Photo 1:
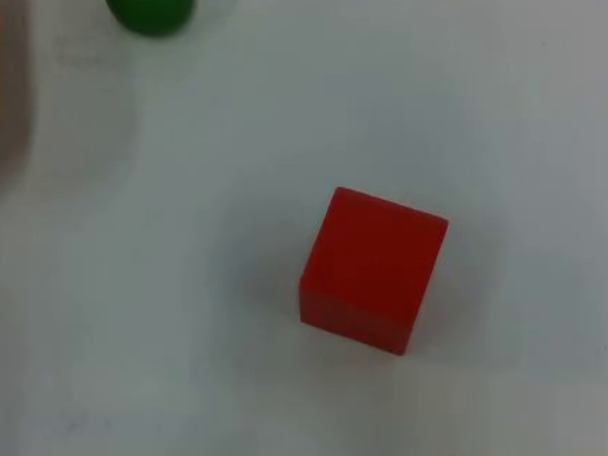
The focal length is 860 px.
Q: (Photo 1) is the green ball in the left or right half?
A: Left
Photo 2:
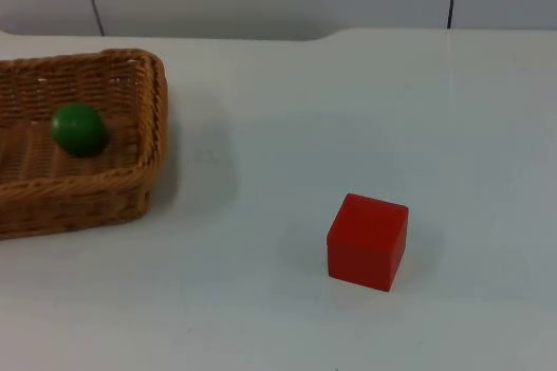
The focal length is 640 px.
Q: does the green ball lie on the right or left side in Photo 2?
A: Left
